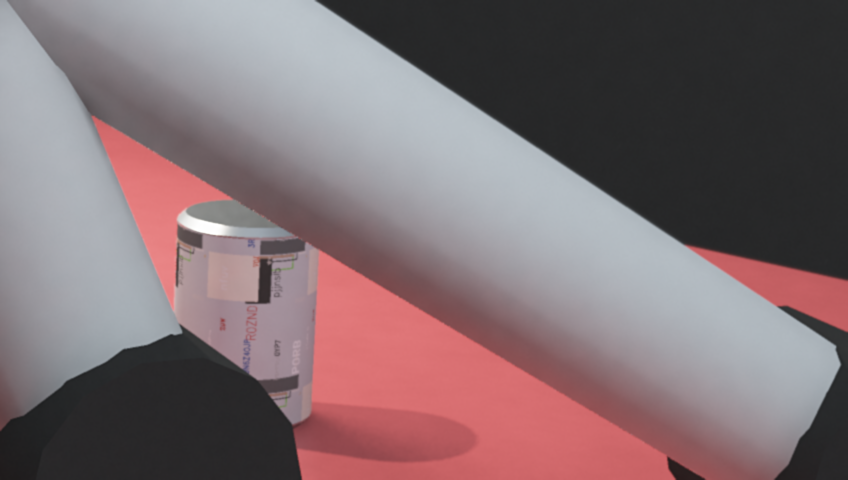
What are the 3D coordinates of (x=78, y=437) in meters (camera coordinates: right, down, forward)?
(-0.109, 0.062, 0.744)

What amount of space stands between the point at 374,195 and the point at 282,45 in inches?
2.47

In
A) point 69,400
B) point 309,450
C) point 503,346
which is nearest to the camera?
point 69,400

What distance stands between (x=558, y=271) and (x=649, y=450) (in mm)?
413

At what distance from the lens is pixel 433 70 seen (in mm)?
4472

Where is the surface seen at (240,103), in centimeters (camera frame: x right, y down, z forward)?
(-5.9, -4.4, 76.1)

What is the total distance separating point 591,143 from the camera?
4.362m

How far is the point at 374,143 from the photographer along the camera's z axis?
30.92 inches

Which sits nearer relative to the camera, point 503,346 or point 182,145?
point 182,145

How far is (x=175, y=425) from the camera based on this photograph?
0.758 metres

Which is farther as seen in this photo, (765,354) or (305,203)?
(765,354)

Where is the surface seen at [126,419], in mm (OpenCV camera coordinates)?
(-95, 57, 750)

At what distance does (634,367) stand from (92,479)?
0.215m

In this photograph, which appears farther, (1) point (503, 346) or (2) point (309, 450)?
(2) point (309, 450)

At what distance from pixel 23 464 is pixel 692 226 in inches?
142.20

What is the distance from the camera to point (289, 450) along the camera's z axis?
780 mm

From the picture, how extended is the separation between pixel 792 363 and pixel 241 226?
37.5cm

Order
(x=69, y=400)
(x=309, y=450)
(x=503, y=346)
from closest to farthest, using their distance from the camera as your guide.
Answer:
(x=69, y=400) → (x=503, y=346) → (x=309, y=450)

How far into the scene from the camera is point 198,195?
1.755 metres

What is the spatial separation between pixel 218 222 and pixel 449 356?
0.763 ft

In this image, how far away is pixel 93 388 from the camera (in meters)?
0.744

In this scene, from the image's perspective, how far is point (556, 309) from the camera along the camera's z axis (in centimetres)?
83.6

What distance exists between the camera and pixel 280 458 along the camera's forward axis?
2.555 ft
